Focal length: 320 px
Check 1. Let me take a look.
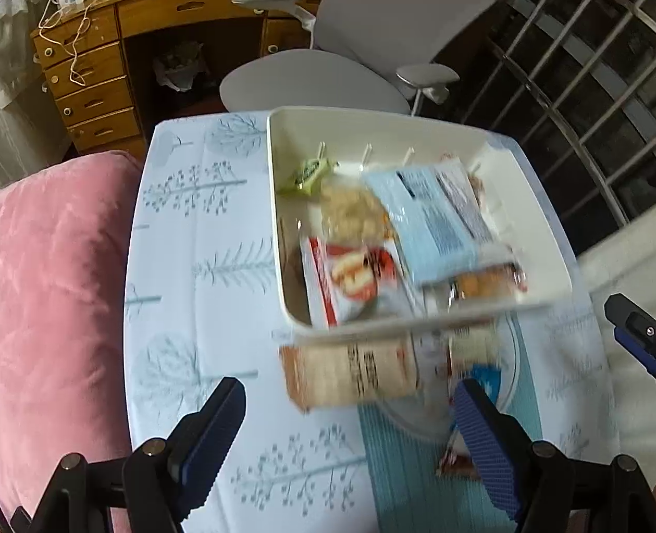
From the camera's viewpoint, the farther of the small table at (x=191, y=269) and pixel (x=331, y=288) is the small table at (x=191, y=269).
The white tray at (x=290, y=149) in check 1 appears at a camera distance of 368 mm.
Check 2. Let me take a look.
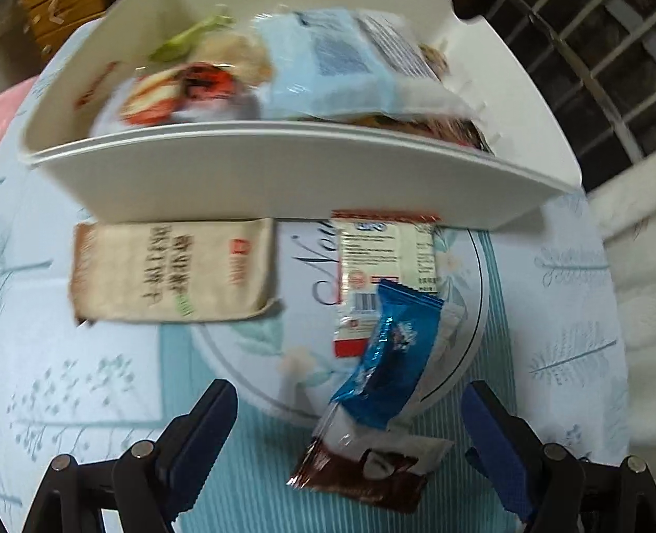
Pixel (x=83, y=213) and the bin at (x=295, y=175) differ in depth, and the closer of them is the bin at (x=295, y=175).
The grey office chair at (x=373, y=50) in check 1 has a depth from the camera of 768 mm.
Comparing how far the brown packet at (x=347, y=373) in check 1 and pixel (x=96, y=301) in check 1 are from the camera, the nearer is the brown packet at (x=347, y=373) in check 1.
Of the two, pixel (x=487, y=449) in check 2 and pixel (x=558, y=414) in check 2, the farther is pixel (x=558, y=414) in check 2.
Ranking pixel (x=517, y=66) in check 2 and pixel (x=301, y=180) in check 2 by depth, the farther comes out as pixel (x=517, y=66) in check 2.
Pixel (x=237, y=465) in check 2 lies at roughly 143 mm from the camera.
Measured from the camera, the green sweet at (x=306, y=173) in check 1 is 357 mm away.
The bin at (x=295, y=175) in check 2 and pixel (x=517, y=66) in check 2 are 214 mm apart.
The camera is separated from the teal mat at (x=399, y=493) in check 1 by 248 mm.
